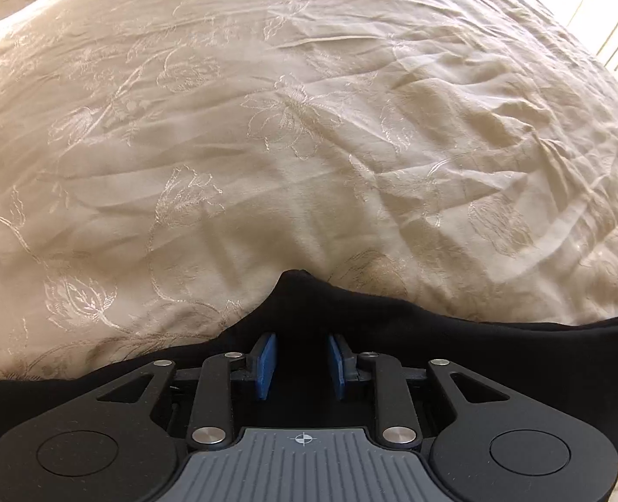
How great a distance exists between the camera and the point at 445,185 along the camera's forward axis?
20.0 centimetres

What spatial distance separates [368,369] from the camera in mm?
94

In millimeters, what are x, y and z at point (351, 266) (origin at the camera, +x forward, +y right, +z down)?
(176, 23, 8)

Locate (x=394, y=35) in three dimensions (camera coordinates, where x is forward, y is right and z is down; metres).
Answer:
(0.266, 0.087, -0.219)

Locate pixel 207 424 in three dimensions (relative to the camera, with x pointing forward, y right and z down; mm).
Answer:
(61, -22, 38)

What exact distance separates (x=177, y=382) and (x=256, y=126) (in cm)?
16.8

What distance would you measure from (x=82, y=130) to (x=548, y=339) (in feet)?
1.13

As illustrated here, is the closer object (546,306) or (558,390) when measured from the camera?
(558,390)

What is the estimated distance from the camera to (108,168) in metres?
0.18

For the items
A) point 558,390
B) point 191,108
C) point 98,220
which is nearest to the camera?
point 558,390

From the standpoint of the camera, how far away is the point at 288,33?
249 millimetres

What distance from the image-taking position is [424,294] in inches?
6.84

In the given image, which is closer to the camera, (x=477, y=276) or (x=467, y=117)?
(x=477, y=276)

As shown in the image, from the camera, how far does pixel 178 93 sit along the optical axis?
0.693 ft

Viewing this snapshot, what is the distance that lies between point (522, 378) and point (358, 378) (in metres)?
0.11

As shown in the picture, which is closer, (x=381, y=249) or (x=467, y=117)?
(x=381, y=249)

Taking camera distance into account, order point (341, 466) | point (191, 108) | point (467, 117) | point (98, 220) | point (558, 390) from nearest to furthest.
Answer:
point (341, 466) → point (558, 390) → point (98, 220) → point (191, 108) → point (467, 117)

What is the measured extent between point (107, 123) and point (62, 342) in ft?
0.53

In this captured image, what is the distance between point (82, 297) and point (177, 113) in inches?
5.49

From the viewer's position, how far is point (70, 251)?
0.520 feet

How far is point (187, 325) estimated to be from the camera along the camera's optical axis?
15.2 cm

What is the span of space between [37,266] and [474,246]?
0.921 feet

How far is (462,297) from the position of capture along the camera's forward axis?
0.571 feet
